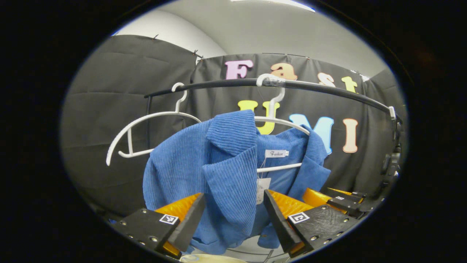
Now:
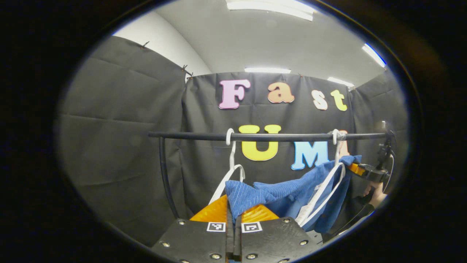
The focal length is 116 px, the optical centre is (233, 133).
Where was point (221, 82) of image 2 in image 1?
[226, 62]
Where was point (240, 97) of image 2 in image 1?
[243, 75]
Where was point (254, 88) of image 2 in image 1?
[257, 68]
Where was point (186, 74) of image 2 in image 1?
[197, 57]
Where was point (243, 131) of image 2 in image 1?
[242, 106]
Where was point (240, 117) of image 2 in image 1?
[240, 92]
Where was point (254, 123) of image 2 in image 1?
[253, 98]
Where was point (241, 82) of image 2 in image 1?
[244, 62]
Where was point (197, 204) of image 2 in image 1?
hidden
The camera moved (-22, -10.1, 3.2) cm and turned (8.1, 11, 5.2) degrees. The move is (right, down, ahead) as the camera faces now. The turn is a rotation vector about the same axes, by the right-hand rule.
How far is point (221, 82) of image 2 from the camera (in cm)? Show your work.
In image 1: (226, 62)
Lens distortion: too large to triangulate
Depth by eye ≈ 105.7 cm
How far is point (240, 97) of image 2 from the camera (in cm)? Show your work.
In image 1: (243, 75)
Lens distortion: too large to triangulate
Depth by eye ≈ 102.2 cm
